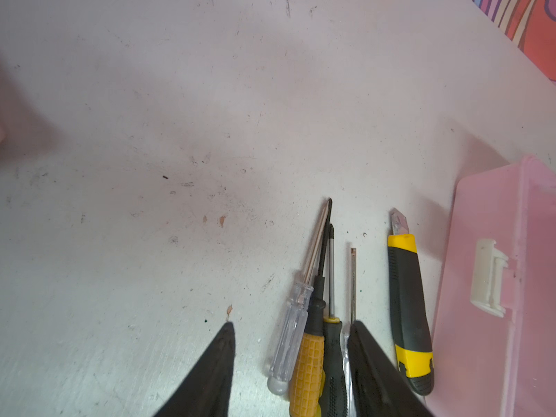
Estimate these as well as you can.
Question: distance point [64, 308] and point [448, 157]
[1] 1176 mm
[2] 223 mm
[3] 388 mm
[4] 676 mm
Answer: 3

Question: Depth to point [219, 295], please.
[1] 113 mm
[2] 176 mm
Answer: 2

Question: Nearer to camera: point [120, 224], or point [400, 285]?
[1] point [120, 224]
[2] point [400, 285]
Answer: 1

